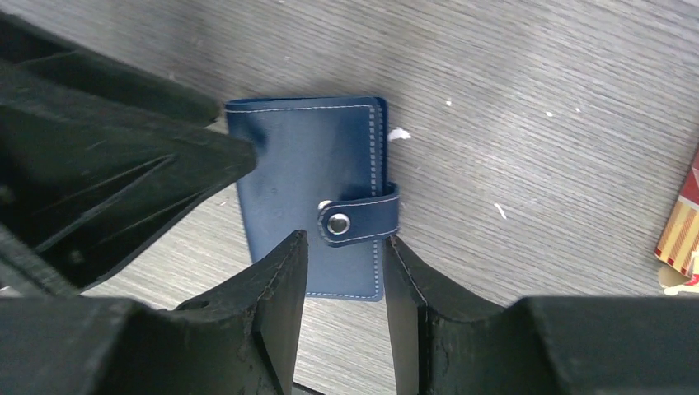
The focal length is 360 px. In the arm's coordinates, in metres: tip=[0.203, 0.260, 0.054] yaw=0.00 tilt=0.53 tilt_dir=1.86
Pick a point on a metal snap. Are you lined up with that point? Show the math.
Metal snap: at (338, 222)
Where the gripper would land: (350, 224)
Offset right in the image ≈ -0.005 m
Offset up in the image ≈ 0.000 m
Image right, in the arm's axes = (cos(yaw), sin(yaw)) = (cos(0.00), sin(0.00)) = (1.000, 0.000)
Image up, in the arm's axes = (-sin(yaw), cos(yaw)) = (0.000, 1.000)
Move = offset right × image right + offset up × image up = -0.005 × (1.000, 0.000) + 0.000 × (0.000, 1.000) = (-0.005, 0.000) m
Goal = tip + move = (0.203, 0.260) + (-0.005, 0.000) = (0.198, 0.260) m
Distance to move = √((-0.005)² + 0.000²) = 0.005 m
Lined up (within 0.02 m)? 0.005 < 0.02, so yes
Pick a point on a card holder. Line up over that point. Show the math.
Card holder: at (316, 188)
Where the gripper would land: (350, 224)
Offset right in the image ≈ -0.017 m
Offset up in the image ≈ 0.013 m
Image right, in the arm's axes = (cos(yaw), sin(yaw)) = (cos(0.00), sin(0.00)) = (1.000, 0.000)
Image up, in the arm's axes = (-sin(yaw), cos(yaw)) = (0.000, 1.000)
Move = offset right × image right + offset up × image up = -0.017 × (1.000, 0.000) + 0.013 × (0.000, 1.000) = (-0.017, 0.013) m
Goal = tip + move = (0.203, 0.260) + (-0.017, 0.013) = (0.186, 0.273) m
Distance to move = √((-0.017)² + 0.013²) = 0.021 m
Lined up already (within 0.02 m)? 0.021 ≥ 0.02, so no
